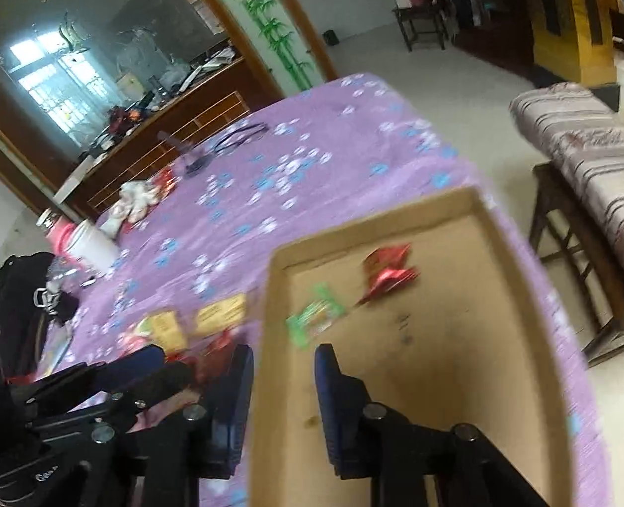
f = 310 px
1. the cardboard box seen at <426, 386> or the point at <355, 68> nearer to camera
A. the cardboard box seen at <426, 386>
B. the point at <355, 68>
A. the cardboard box seen at <426, 386>
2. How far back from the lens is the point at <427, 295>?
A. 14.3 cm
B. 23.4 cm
B. 23.4 cm
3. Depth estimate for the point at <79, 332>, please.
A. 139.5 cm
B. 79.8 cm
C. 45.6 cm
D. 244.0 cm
C. 45.6 cm
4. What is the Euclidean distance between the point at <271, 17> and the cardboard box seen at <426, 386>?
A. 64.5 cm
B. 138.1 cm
B. 138.1 cm
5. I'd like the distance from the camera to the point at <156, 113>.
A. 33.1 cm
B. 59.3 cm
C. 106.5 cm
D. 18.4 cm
C. 106.5 cm
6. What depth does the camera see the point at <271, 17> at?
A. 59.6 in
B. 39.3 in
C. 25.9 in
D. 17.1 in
B. 39.3 in
